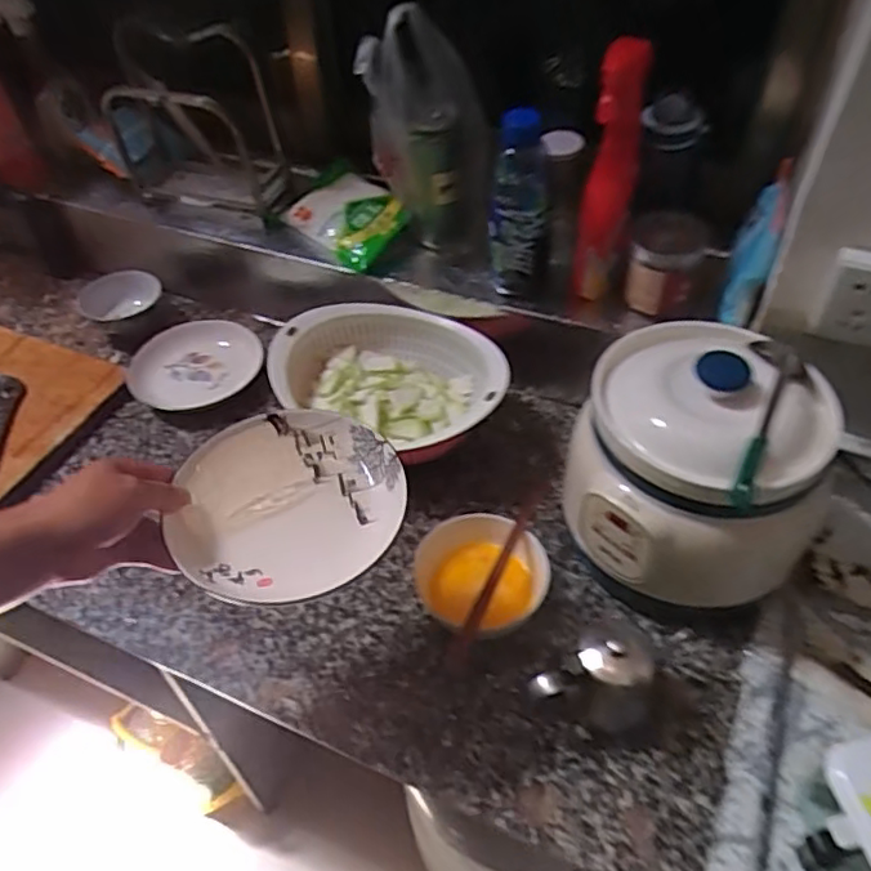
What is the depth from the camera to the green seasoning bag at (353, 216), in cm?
99.8
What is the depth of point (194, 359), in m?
0.957
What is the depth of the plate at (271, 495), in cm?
56.1
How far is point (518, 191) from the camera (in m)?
0.785
